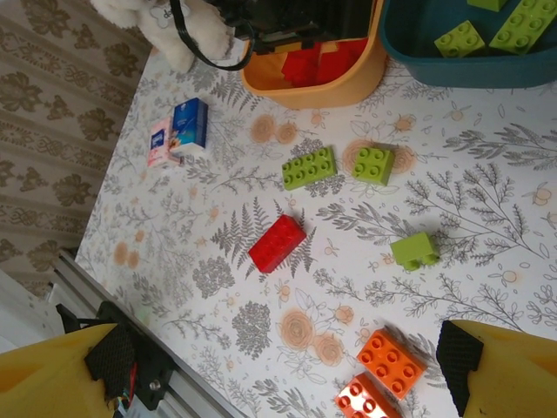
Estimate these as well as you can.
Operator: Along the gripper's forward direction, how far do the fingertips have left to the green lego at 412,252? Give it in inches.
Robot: Looking down the gripper's axis, the fingertips are behind the green lego at 412,252 by 6.6 in.
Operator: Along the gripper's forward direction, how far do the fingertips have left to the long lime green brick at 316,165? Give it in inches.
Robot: Looking down the gripper's axis, the fingertips are behind the long lime green brick at 316,165 by 11.5 in.
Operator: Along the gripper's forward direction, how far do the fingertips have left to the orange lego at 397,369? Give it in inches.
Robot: Looking down the gripper's axis, the fingertips are behind the orange lego at 397,369 by 5.0 in.
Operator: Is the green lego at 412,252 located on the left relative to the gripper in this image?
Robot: no
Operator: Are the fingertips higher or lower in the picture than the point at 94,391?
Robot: The fingertips are higher in the picture.
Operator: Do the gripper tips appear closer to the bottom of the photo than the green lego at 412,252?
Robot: Yes.
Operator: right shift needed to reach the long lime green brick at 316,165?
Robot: yes
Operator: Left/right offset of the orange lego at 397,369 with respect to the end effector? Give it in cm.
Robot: I need to move sideways to line up with the orange lego at 397,369, and the move is 9.6 cm to the right.
